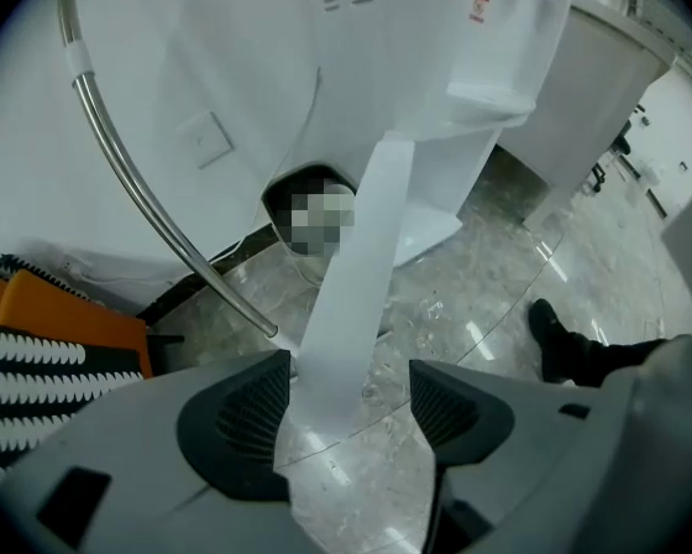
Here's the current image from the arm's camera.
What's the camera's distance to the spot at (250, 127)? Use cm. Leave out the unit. 29.6
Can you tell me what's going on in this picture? A gripper's two jaws point down toward a glossy floor, with a long white strip between them, a bin against a white wall, and someone's dark-shoed foot off to the right.
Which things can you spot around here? I can spot gripper jaws, a long white strip, a bin, a curved metal tube, a wall plate, an orange object, a white stand and a person's leg and shoe.
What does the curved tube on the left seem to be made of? It seems to be made of shiny metal.
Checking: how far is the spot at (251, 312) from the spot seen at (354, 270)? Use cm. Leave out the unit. 18.6
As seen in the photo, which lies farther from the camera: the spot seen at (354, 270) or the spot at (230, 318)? spot at (230, 318)
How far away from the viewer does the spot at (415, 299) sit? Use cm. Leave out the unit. 51.3
